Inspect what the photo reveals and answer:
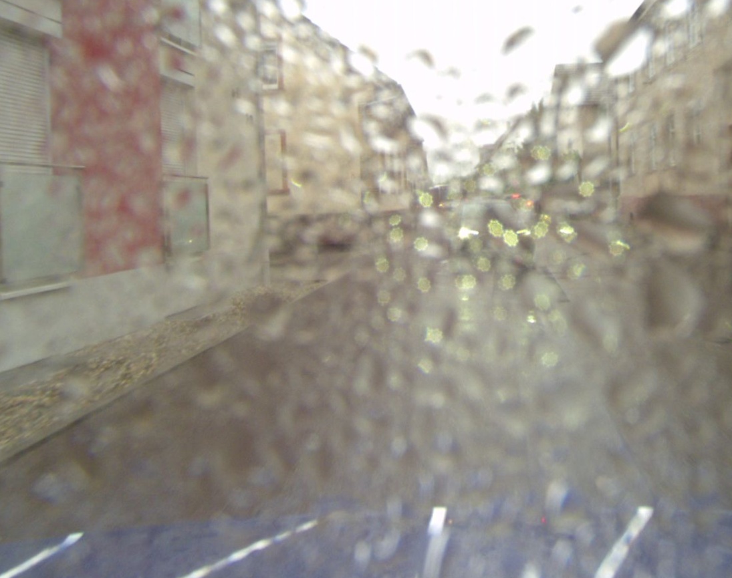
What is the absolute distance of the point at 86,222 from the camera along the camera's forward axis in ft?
22.0

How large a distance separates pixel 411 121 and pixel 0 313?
21956 millimetres

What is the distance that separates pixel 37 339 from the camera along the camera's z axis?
617 cm

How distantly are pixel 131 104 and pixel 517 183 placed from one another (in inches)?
1934

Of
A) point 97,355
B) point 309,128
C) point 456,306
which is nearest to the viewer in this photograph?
point 97,355

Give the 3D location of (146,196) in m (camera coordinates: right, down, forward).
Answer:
(-2.61, -1.16, 7.67)

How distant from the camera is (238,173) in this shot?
9983 millimetres

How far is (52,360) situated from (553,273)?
852cm

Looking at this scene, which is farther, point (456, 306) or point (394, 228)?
point (394, 228)

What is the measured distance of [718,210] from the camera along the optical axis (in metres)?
13.0

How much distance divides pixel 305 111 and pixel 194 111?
1083 cm

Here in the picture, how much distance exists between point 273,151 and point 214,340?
41.7 ft

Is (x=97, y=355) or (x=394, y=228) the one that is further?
(x=394, y=228)

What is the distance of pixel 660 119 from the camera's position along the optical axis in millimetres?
16958

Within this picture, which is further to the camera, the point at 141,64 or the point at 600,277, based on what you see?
the point at 600,277

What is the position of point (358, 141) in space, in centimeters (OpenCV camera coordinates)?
(-15, -465, 1888)

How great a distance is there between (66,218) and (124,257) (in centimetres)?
103

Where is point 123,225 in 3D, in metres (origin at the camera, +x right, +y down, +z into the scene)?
(-2.70, -0.76, 7.29)

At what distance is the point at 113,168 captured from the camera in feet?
23.1

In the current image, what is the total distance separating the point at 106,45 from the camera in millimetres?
6814

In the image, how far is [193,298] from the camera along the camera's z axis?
347 inches

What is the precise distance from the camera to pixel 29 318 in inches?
238

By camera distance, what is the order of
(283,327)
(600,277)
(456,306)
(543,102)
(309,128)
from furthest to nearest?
(543,102) → (309,128) → (600,277) → (456,306) → (283,327)
